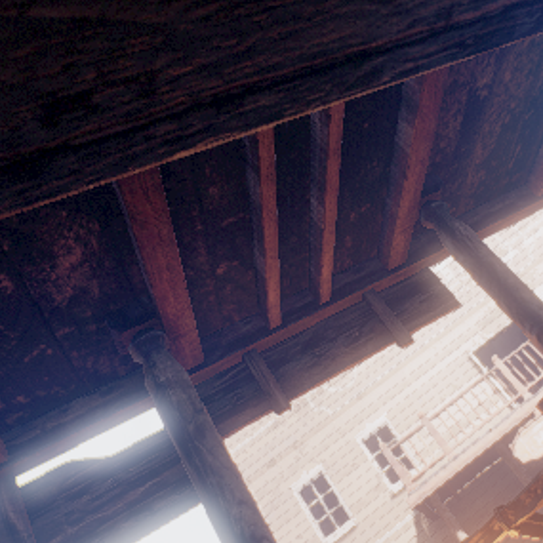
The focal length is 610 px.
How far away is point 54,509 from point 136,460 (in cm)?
47

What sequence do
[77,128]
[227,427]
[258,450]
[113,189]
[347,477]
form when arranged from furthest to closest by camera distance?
[258,450] → [347,477] → [227,427] → [113,189] → [77,128]

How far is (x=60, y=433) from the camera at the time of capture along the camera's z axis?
376cm

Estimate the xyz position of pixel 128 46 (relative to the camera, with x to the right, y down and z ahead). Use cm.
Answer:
(-13, -21, 58)

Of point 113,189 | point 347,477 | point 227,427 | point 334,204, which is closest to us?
point 113,189

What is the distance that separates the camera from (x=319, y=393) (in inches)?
648

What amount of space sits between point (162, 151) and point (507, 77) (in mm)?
3576

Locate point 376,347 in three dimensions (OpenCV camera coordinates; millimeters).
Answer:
(720, 505, 4057)

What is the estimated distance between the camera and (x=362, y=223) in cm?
405

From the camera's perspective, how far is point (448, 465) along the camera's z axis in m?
11.4

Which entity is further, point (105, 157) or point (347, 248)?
point (347, 248)

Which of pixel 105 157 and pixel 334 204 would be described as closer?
pixel 105 157

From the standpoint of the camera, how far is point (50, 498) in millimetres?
3668

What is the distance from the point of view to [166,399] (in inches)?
126

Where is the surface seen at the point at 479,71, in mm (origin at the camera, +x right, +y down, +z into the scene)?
(1263, -1217, 3491)

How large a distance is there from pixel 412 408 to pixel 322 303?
12.1 metres

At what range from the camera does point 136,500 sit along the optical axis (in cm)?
362

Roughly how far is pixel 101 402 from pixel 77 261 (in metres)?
1.12

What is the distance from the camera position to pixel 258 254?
11.7 ft

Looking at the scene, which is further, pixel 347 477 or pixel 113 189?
pixel 347 477

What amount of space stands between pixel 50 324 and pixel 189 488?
1.20 metres

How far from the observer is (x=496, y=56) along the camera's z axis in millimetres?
3464

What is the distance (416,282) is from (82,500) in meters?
2.49
